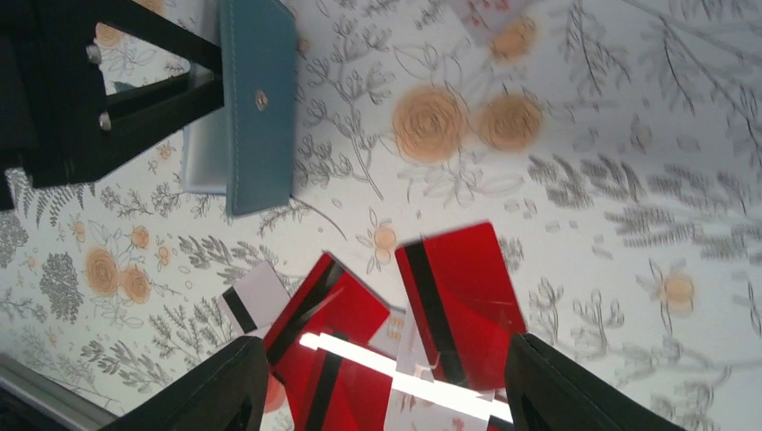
Measured against the red card at (458,287) and the floral cloth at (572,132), the gripper tips sit closer to the red card.
